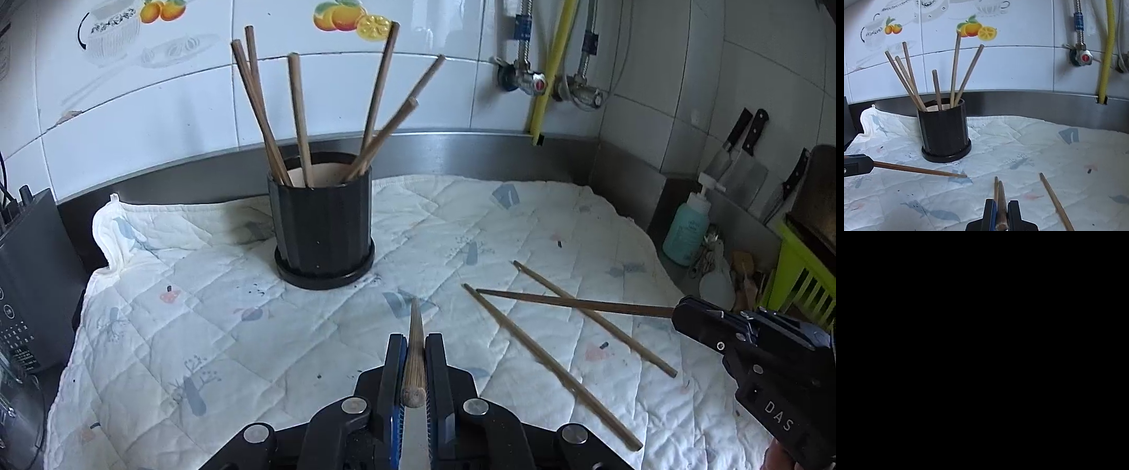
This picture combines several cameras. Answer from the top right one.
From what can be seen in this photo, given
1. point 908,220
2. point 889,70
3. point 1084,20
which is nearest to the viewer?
point 908,220

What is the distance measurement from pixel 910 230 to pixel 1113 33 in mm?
538

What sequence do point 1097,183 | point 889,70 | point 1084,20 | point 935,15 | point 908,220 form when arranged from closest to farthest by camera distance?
point 908,220 < point 1097,183 < point 1084,20 < point 935,15 < point 889,70

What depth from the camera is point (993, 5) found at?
16.77 inches

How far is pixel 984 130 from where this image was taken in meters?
0.486

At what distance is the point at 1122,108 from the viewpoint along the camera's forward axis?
1.329ft

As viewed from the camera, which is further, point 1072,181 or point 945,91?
point 945,91

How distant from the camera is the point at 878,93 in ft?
1.868

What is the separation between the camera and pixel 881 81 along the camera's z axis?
21.79 inches

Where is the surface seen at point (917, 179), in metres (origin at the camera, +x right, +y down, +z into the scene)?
(-0.132, 0.114, 0.341)

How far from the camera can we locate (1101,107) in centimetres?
41.8

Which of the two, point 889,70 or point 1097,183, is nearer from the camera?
point 1097,183

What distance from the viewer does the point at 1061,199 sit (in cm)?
26.3

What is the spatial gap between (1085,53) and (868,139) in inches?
24.57

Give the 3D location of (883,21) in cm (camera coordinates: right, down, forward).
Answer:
(-30.5, -29.5, 48.7)

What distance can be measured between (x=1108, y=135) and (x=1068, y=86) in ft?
0.495

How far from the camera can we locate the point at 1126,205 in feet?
0.729

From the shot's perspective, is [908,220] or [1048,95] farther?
[1048,95]

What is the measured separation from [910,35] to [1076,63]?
43.0 cm

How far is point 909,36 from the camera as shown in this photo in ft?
1.610

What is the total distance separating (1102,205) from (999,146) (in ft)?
0.843

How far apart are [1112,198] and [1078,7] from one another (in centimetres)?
38.2

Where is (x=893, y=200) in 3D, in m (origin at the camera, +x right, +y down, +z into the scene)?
(-0.160, 0.134, 0.284)
